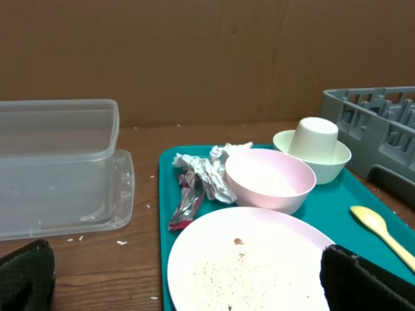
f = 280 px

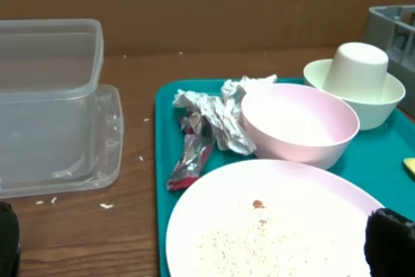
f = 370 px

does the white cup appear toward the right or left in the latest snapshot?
right

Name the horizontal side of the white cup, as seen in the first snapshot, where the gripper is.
left

